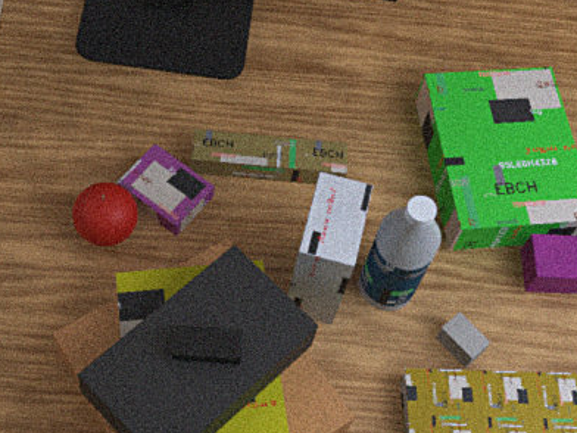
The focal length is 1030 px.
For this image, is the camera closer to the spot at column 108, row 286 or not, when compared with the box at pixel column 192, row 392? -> no
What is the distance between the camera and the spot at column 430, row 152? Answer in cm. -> about 129.9 cm
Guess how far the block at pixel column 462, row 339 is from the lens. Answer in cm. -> about 116.4 cm
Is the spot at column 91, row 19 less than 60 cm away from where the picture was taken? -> no
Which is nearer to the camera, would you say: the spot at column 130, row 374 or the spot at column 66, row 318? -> the spot at column 130, row 374
